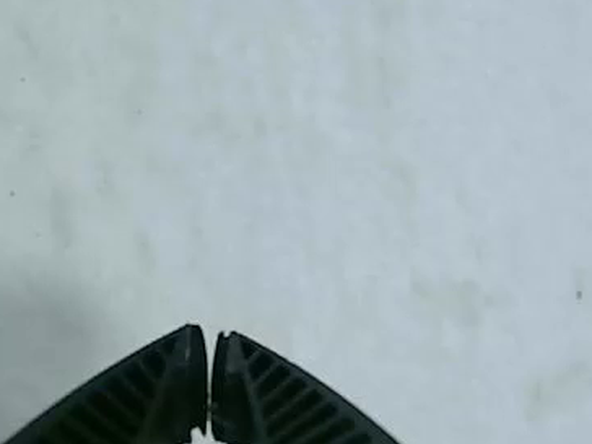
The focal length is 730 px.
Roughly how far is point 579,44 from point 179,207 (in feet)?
0.504

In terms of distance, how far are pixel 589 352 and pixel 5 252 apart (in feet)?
0.590

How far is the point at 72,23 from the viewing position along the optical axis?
176 mm

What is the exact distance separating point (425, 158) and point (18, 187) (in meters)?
0.116

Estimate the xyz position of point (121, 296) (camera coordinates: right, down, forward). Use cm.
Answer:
(-4.1, 1.7, 16.9)

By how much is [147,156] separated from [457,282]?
10.0 cm

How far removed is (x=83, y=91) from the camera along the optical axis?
0.174 meters

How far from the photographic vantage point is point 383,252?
20.9cm

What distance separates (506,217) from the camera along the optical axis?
0.231 metres

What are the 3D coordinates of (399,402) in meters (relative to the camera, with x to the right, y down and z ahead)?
(0.029, 0.051, 0.207)

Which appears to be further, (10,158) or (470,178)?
(470,178)

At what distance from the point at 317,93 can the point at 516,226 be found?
0.253 ft

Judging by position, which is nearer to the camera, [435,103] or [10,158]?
[10,158]

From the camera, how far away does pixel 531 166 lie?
0.780ft

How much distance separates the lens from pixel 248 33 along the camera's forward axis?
198 millimetres

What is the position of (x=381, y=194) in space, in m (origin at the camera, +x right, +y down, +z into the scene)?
(0.024, -0.008, 0.211)

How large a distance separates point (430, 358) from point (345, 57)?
9.0 centimetres

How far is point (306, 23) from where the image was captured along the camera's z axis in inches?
8.17

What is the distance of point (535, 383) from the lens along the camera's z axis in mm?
228

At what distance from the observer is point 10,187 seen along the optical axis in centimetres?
16.1
